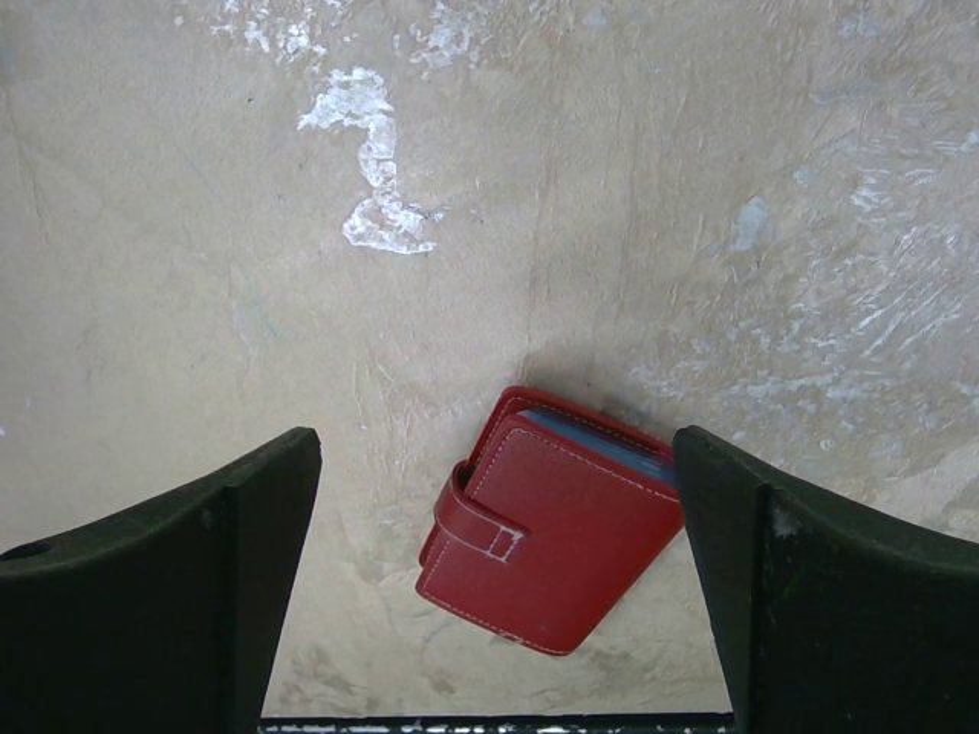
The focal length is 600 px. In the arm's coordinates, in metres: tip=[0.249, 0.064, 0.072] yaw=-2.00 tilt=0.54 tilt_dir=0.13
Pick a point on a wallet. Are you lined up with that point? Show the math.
Wallet: pixel (548, 526)
Going straight down, the gripper lands at: (552, 345)
Gap right in the image ≈ 0.006 m
Gap up in the image ≈ -0.058 m
Image right, in the arm's axes = (cos(yaw), sin(yaw)) = (cos(-2.00), sin(-2.00)) = (-0.416, -0.909)
Image up, in the arm's axes = (-sin(yaw), cos(yaw)) = (0.909, -0.416)
Move = gap right × image right + gap up × image up = 0.006 × (-0.416, -0.909) + (-0.058) × (0.909, -0.416) = (-0.055, 0.019) m
Target = tip + move = (0.249, 0.064) + (-0.055, 0.019) = (0.194, 0.083) m
Length of the move = √((-0.055)² + 0.019²) = 0.058 m
Lined up (within 0.02 m)? 0.058 ≥ 0.02, so no
